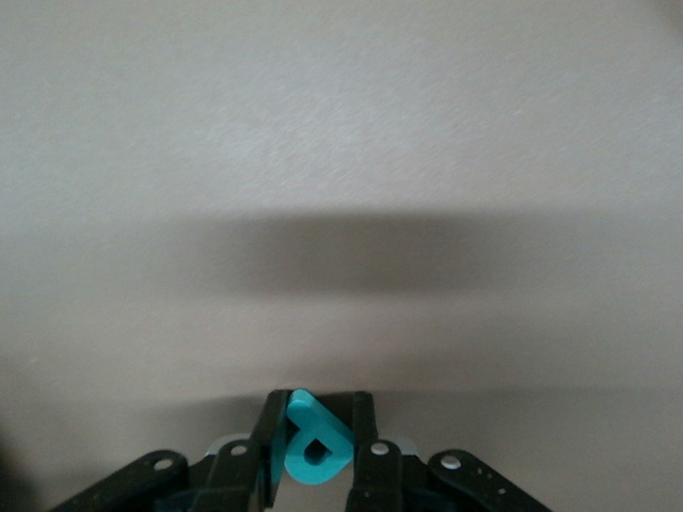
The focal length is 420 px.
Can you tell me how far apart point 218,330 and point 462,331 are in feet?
0.295

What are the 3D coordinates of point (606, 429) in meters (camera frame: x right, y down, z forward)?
(0.100, 0.064, 0.156)

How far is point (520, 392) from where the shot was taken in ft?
0.506

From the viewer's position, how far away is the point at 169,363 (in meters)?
0.155

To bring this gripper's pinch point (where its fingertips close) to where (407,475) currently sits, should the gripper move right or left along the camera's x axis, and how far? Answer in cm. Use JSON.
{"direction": "right", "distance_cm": 2.7}

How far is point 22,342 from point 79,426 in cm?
3.8

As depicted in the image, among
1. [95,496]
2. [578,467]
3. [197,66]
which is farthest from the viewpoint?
[578,467]

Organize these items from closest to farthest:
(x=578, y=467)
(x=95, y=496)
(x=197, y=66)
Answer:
(x=95, y=496) < (x=197, y=66) < (x=578, y=467)

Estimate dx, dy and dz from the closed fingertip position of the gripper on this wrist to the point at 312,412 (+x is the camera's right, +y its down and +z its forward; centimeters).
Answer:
(-0.1, -0.9, -2.0)

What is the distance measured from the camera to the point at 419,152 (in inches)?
5.56

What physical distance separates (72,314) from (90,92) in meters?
0.080

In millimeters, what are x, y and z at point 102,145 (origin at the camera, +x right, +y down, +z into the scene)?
(-84, -40, 143)

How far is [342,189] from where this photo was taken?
144mm

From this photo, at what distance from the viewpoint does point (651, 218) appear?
0.143m

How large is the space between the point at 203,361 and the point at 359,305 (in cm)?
6.2

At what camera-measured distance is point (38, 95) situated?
0.141 m

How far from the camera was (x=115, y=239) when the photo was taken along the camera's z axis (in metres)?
0.148

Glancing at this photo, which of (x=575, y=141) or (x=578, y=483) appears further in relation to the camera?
(x=578, y=483)

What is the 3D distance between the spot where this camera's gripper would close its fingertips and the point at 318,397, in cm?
1.3

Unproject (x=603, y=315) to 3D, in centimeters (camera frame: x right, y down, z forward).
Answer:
(9.4, 2.0, 14.9)

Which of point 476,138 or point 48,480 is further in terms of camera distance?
point 48,480

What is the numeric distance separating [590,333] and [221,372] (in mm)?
137

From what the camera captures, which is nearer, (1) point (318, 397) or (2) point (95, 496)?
(2) point (95, 496)

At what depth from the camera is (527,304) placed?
0.488ft

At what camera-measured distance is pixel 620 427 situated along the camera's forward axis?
156mm

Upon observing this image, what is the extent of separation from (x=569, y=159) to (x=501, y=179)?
0.079 feet

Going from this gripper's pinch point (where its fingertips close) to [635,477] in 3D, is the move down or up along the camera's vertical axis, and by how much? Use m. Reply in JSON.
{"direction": "down", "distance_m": 0.022}
